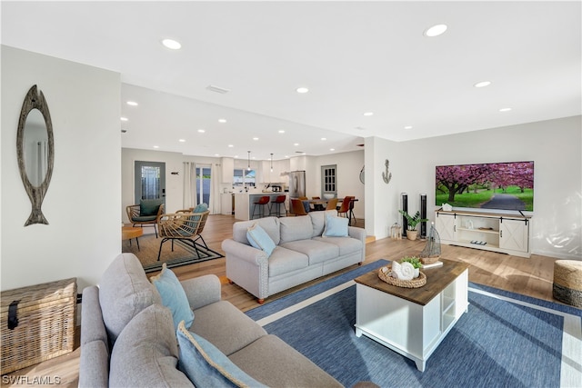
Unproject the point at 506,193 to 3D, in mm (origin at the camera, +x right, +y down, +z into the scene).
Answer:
(4270, -18, 4844)

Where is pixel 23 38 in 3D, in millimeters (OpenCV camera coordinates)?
(-2113, -1227, 1925)

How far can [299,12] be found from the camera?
1.65m

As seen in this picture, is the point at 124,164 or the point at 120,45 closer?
the point at 120,45

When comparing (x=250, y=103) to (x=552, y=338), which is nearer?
(x=552, y=338)

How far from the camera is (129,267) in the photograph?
1354 millimetres

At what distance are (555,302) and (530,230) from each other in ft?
6.99

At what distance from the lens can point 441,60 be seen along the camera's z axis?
2.29 metres

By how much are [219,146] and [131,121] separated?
315 centimetres

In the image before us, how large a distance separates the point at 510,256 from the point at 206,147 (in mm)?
7980

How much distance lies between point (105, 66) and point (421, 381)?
3806mm

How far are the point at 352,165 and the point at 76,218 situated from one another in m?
7.96

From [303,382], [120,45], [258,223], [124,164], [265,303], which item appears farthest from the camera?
[124,164]

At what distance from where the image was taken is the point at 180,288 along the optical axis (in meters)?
1.55

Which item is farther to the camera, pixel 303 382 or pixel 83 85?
pixel 83 85

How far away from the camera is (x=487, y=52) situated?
7.05ft

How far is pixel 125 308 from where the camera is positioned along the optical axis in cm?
104

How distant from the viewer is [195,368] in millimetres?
754

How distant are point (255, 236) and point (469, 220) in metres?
4.84

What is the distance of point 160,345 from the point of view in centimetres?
83

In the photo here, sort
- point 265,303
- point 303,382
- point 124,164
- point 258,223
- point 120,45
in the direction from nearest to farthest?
point 303,382 → point 120,45 → point 265,303 → point 258,223 → point 124,164

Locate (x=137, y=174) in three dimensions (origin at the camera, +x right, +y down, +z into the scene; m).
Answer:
(-5.20, -0.68, 8.28)

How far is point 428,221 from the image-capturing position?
5.91 meters
